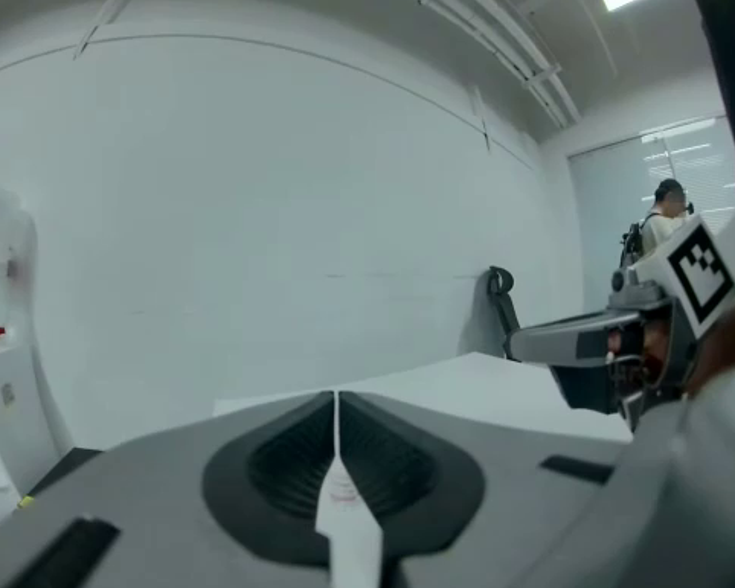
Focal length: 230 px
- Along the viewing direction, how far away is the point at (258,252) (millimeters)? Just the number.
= 698
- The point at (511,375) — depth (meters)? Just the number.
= 0.619
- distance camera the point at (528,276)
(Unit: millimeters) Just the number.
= 1722
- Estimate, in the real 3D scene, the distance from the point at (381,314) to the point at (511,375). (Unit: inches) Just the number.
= 20.6
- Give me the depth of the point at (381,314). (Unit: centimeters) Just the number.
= 96.0
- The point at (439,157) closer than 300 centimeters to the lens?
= yes
